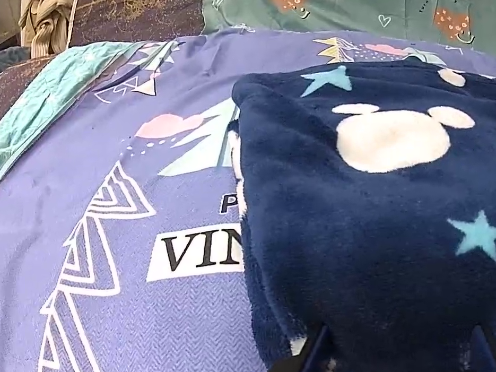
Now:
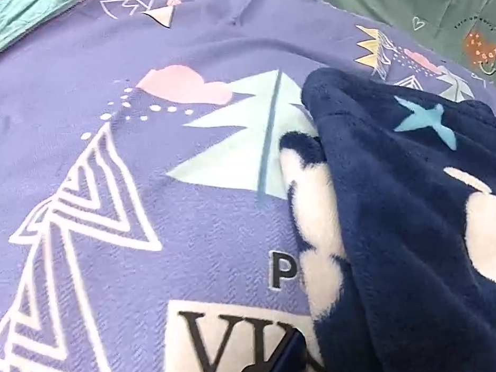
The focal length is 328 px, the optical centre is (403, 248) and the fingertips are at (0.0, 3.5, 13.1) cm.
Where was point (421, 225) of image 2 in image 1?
[285, 143]
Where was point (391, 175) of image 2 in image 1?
[270, 121]
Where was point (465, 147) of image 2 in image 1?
[366, 87]
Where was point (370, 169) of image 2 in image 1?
[254, 122]
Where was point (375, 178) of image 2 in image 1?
[256, 125]
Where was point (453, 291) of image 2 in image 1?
[310, 176]
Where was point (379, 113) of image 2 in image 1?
[289, 90]
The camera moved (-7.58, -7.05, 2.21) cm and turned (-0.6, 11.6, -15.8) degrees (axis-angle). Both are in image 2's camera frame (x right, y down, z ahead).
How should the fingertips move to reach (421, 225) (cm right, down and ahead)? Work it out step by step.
In image 1: (285, 143)
Lens distortion: large, but it has little effect on this depth
Corrected for the turn = (285, 143) rotated by (0.6, -11.6, 15.8) degrees = (242, 89)
Disparity in x = 242 - 421 = -179 px
Pixels from centre = 242 - 403 = -161 px
Depth = (focal length · move right - pixels from centre · move ahead) / disparity = (328 · (-7.58) - (-161) · 2.21) / (-179) = (-2486.24 - (-355.81)) / (-179) = -2130.43 / (-179) = 11.9 cm
Right of the camera = (x - centre x) · depth / focal length = (421 - 403) · 11.9 / 328 = 0.7 cm
Down from the camera = (y - centre y) · depth / focal length = (225 - 248) · 11.9 / 328 = -0.8 cm
From the fingertips = (right, down, depth) - fingertips = (0.7, -0.8, 11.9) - (0.0, 3.5, 13.1) = (0.7, -4.3, -1.2) cm
Would the fingertips close on that exact spot? no
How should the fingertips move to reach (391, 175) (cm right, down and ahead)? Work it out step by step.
In image 1: (270, 121)
Lens distortion: too large to triangulate
Depth by eye ≈ 13.4 cm
Right of the camera = (x - centre x) · depth / focal length = (391 - 403) · 13.4 / 328 = -0.5 cm
Down from the camera = (y - centre y) · depth / focal length = (175 - 248) · 13.4 / 328 = -3.0 cm
From the fingertips = (right, down, depth) - fingertips = (-0.5, -3.0, 13.4) - (0.0, 3.5, 13.1) = (-0.5, -6.5, 0.3) cm
Would the fingertips close on that exact spot? no
